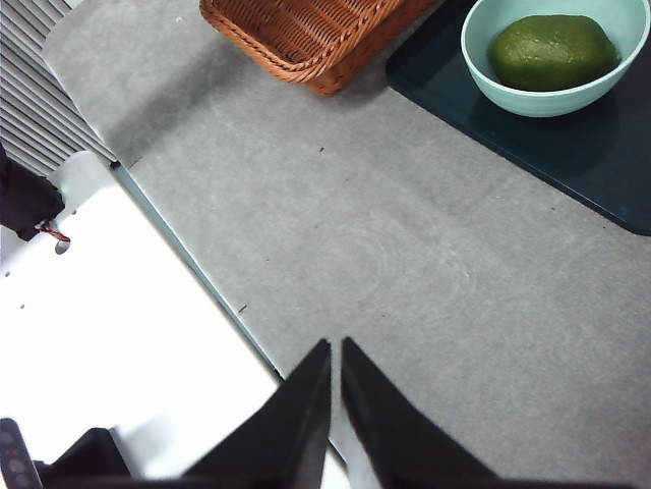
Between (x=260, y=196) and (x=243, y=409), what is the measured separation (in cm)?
18.3

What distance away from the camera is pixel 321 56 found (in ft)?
1.23

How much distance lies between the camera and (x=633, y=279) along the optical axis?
0.30 m

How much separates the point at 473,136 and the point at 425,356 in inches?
7.10

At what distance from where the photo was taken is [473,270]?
0.33 meters

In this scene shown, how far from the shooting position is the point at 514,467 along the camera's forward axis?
277 millimetres

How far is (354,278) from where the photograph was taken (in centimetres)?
35.7

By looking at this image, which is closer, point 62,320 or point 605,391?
point 605,391

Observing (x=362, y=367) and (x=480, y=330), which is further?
(x=480, y=330)

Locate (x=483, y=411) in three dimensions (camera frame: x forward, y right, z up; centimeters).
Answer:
(29.4, 9.6, -10.7)

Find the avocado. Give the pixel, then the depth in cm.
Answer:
(552, 50), 32.0 cm

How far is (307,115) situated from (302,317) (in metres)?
0.20

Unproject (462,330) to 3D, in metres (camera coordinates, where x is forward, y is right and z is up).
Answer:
(0.317, 0.089, -0.060)

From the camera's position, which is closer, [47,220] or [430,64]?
[430,64]

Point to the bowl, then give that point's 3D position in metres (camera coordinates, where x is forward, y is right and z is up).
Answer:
(478, 46), at (0.358, 0.113, 0.153)

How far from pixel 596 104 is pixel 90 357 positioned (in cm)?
46.7

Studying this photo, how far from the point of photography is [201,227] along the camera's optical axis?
16.82 inches

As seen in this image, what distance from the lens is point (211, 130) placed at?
474mm

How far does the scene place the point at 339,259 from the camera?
0.37 metres
